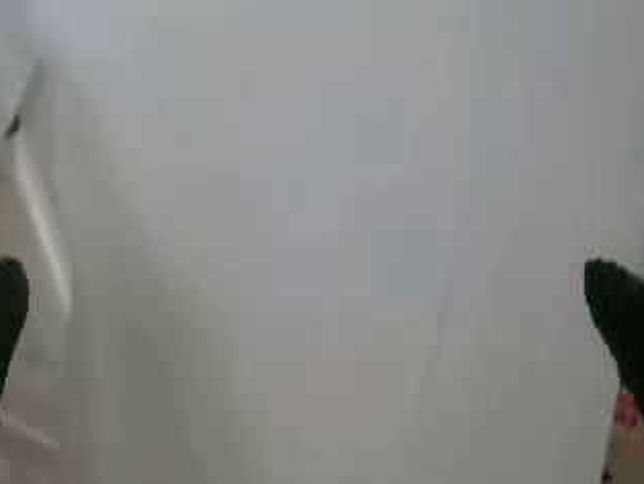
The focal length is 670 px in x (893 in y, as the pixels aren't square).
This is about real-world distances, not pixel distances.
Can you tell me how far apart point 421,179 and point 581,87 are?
10.6 cm

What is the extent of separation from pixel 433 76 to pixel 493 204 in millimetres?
71

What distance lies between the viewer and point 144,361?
42.4cm

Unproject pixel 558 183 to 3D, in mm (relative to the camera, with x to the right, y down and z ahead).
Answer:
(146, -27, 441)

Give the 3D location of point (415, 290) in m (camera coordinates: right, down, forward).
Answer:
(0.057, 0.024, 0.438)

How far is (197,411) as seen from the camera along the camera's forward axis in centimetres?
42.9

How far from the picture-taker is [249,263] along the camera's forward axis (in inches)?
16.86

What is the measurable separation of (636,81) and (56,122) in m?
0.36

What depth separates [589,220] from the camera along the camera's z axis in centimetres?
44.4

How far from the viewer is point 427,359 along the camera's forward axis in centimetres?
44.0

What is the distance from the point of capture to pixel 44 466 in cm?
38.0

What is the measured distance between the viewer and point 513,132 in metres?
0.44

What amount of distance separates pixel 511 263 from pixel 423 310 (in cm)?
5.9

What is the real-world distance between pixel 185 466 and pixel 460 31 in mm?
272

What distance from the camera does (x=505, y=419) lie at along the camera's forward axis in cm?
44.6

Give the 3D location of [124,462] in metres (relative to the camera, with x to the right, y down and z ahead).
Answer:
(-0.132, 0.110, 0.426)

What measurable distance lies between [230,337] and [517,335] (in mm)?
184

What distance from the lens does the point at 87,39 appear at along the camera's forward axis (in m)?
0.41
